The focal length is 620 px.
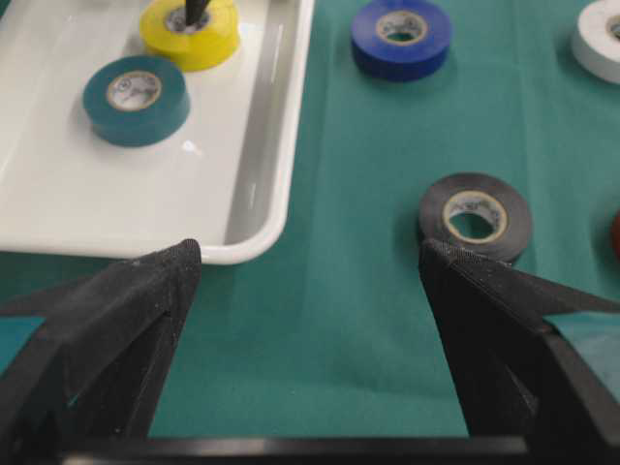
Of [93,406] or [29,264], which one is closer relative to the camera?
[93,406]

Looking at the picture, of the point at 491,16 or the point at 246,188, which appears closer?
the point at 246,188

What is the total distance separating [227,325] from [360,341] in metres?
0.077

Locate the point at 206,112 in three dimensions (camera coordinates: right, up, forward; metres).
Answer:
(-0.068, 0.083, 0.445)

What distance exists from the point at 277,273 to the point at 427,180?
0.118 metres

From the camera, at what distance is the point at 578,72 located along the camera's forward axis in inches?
17.83

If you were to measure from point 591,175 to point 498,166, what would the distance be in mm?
60

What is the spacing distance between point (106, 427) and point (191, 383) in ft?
0.728

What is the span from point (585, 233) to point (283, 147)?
194mm

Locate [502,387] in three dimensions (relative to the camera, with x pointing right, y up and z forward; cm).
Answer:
(4.2, -3.3, 12.9)

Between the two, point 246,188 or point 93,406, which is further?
point 246,188

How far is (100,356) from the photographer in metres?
0.102

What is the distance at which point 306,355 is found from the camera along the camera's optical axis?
1.131ft

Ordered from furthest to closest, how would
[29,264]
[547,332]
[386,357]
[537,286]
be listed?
[29,264] > [386,357] > [537,286] > [547,332]

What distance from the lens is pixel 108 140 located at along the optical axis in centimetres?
42.9

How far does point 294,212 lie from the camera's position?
39.6 centimetres

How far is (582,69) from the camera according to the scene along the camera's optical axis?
17.87 inches

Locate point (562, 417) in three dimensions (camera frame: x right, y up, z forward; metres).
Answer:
(0.039, -0.028, 0.092)

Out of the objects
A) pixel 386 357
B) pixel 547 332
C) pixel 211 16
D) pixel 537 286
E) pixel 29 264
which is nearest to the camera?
pixel 547 332

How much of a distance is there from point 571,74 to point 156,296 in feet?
1.364

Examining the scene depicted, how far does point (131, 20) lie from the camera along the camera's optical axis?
1.641ft

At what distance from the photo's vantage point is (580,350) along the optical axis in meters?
0.091

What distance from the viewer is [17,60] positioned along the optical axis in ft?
1.483
